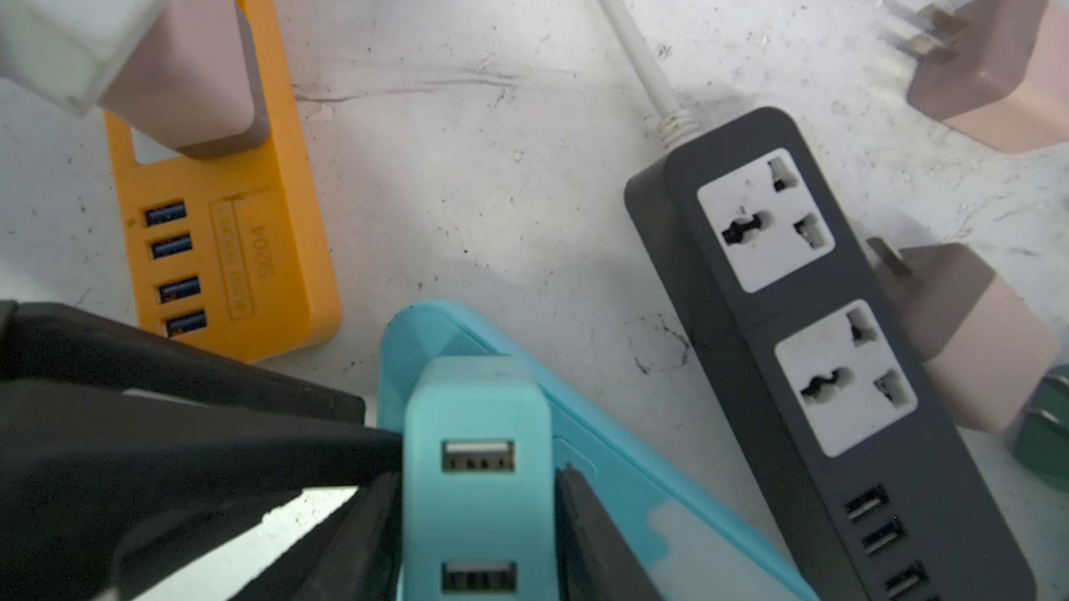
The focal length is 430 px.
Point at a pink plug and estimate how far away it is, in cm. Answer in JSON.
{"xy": [185, 76], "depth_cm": 9.5}
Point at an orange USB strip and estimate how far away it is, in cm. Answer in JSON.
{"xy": [239, 249], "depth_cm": 12.8}
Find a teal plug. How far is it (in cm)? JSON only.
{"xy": [476, 514], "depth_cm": 7.1}
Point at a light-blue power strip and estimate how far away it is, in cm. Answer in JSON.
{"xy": [633, 514], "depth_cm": 11.2}
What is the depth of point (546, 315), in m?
0.159
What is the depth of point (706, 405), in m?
0.158
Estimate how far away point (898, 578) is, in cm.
12.6
